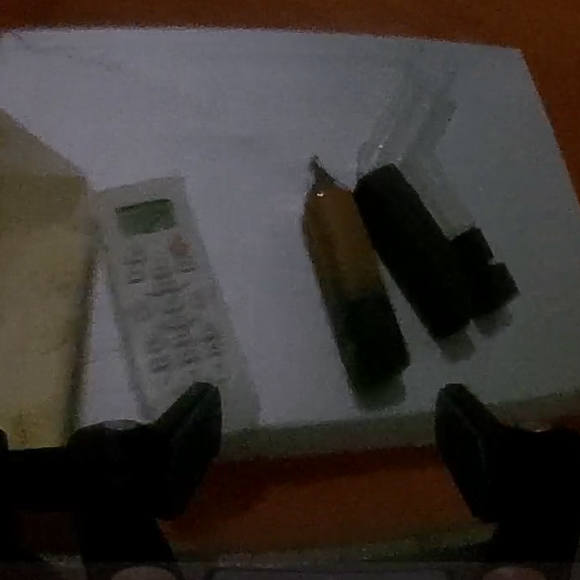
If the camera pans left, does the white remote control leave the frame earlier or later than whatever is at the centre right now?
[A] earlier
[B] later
[B] later
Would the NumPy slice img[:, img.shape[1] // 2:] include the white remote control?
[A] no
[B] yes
[A] no
